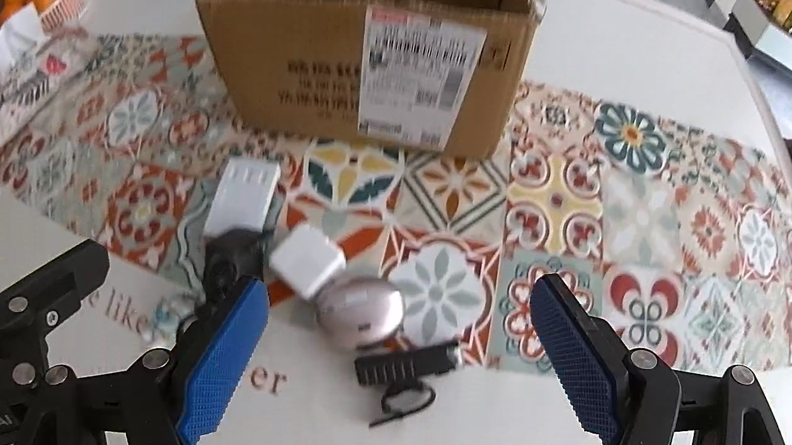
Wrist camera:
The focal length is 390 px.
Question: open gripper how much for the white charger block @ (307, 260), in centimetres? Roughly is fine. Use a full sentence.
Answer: Side to side, the width of the white charger block @ (307, 260) is about 5 centimetres.

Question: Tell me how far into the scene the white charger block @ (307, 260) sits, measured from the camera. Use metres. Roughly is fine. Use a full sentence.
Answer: Seen from the camera, the white charger block @ (307, 260) lies at a depth of 0.27 metres.

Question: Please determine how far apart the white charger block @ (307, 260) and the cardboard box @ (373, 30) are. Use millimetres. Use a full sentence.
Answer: The Euclidean distance from the white charger block @ (307, 260) to the cardboard box @ (373, 30) measures 164 millimetres.

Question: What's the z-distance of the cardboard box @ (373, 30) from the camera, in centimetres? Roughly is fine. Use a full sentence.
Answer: From the lens, the cardboard box @ (373, 30) is about 24 centimetres away.

